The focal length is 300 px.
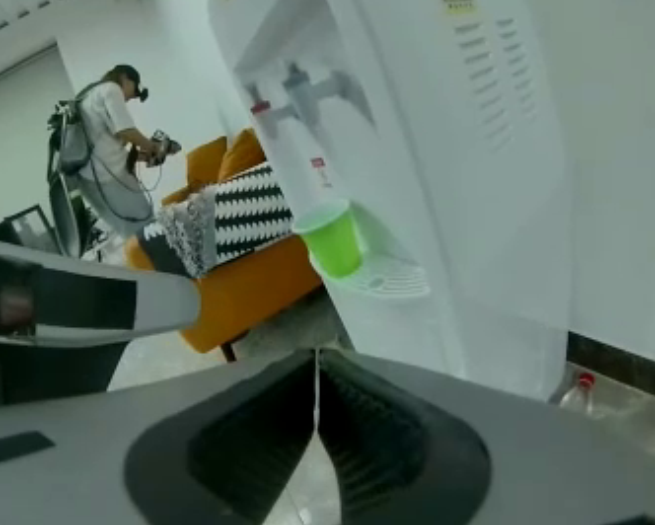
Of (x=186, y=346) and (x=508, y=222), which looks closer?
(x=508, y=222)

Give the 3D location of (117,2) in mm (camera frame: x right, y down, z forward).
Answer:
(-2120, -2470, 1861)

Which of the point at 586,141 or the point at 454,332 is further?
the point at 586,141

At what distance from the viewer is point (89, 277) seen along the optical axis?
0.093 meters

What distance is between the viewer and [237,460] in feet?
0.245

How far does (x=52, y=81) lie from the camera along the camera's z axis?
1.977m

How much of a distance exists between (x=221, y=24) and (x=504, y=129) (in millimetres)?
349

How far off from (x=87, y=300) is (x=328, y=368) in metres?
0.090

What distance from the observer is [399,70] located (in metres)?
0.166

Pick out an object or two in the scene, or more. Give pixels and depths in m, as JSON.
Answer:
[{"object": "dispenser", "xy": [387, 52], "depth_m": 0.159}, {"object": "cup", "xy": [332, 241], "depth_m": 0.324}]

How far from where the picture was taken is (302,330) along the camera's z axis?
1.046 meters

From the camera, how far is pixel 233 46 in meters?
0.294

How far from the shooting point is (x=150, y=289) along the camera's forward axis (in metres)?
0.116

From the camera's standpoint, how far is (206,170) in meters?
2.033

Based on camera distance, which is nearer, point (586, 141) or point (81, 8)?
point (586, 141)

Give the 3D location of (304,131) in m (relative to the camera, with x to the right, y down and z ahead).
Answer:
(-0.029, -0.164, 0.349)

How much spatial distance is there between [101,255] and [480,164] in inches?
133.10

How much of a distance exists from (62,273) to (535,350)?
0.512 metres
